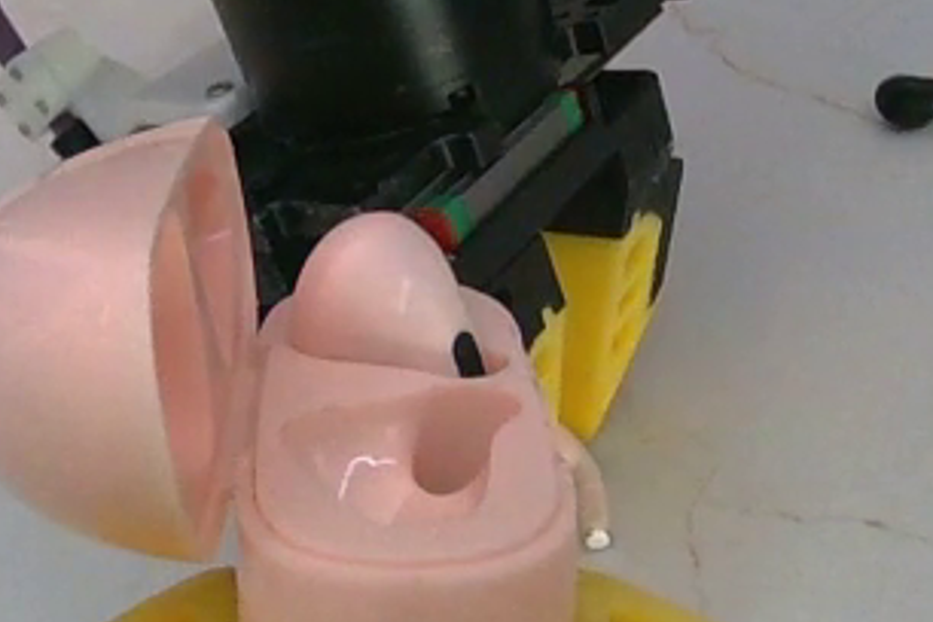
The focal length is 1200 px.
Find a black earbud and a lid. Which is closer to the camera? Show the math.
Black earbud: pixel (910, 99), depth ≈ 30.6 cm
Lid: pixel (102, 297), depth ≈ 7.4 cm
Compare the depths: 7.4 < 30.6
Answer: lid
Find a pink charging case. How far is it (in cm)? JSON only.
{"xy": [400, 489], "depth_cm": 7.2}
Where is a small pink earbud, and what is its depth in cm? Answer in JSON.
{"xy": [379, 300], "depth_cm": 8.6}
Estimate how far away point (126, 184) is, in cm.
8.0
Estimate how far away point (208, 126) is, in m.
0.087
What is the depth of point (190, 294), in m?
0.078
